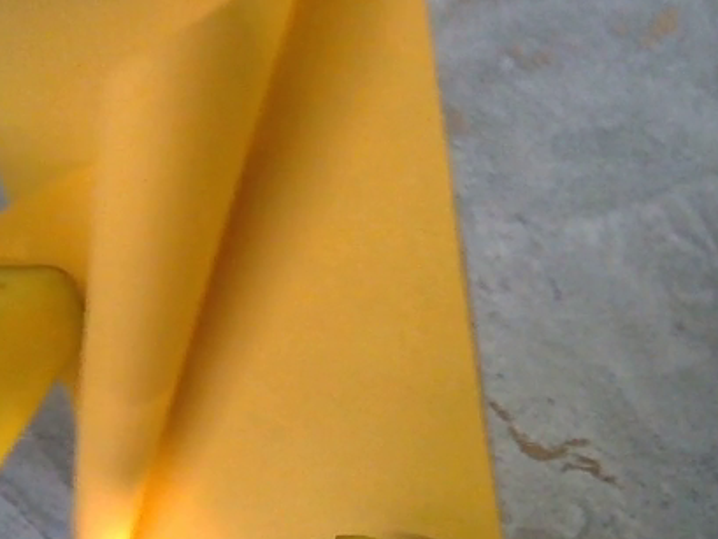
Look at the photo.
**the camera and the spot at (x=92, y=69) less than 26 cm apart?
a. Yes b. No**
a

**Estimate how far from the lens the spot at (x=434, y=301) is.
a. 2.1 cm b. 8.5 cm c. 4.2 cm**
b

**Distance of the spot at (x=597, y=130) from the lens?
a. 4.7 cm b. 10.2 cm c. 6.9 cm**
c

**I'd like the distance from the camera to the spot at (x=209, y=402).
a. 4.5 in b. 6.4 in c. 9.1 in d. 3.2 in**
a

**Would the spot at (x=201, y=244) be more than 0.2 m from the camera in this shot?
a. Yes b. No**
b

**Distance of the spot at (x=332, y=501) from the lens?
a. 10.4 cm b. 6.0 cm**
a

